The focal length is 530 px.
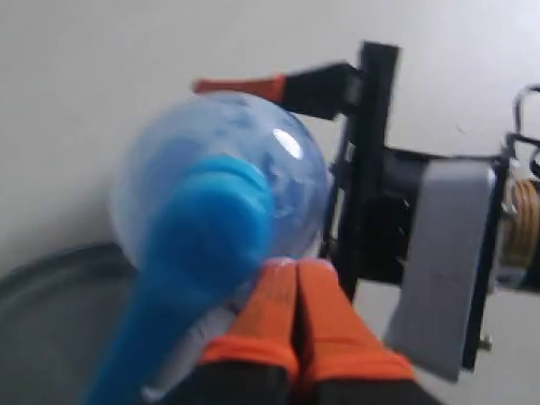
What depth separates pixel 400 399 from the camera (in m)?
0.071

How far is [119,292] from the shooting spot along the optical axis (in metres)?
0.338

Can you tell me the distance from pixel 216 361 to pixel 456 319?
0.123 metres

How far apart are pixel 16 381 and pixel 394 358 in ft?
0.978

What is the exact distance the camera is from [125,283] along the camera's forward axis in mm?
339

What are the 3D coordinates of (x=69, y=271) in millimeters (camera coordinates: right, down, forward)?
(-120, 41, 331)

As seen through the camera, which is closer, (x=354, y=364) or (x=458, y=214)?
(x=354, y=364)

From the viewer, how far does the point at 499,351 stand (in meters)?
0.394

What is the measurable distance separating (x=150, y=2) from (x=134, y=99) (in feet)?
0.250

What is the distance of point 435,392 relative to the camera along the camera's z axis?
0.379 metres

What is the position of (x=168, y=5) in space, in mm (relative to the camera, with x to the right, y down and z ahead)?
(-75, -145, 385)

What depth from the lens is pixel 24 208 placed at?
0.340 metres

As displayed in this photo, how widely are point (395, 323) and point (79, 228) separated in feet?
0.741

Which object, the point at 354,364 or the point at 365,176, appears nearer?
the point at 354,364

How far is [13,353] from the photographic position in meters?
0.321

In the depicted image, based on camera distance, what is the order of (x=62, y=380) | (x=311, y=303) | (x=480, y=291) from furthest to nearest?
(x=62, y=380) → (x=480, y=291) → (x=311, y=303)

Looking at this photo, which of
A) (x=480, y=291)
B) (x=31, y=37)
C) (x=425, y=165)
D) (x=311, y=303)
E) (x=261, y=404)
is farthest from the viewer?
(x=31, y=37)

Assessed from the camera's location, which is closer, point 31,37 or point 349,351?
point 349,351

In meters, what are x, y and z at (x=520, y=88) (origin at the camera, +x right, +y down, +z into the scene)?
(0.215, -0.098, 0.442)

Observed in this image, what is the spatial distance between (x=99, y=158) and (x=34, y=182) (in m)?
0.041

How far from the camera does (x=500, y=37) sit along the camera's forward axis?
0.447m

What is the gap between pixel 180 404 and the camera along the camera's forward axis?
0.067 metres

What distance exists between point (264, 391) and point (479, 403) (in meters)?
0.366
